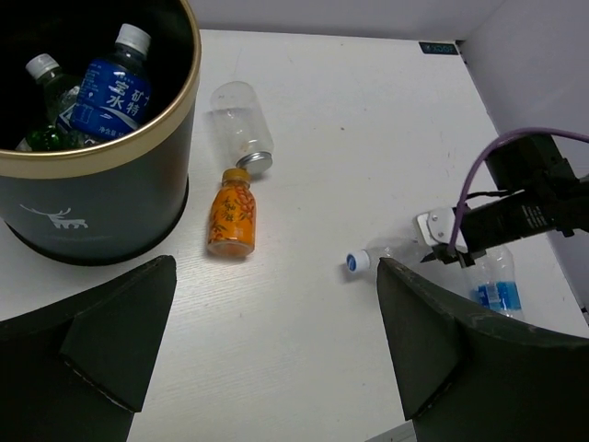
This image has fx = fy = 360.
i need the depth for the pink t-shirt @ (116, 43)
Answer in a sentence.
This image doesn't seem to have a pink t-shirt in it.

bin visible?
yes

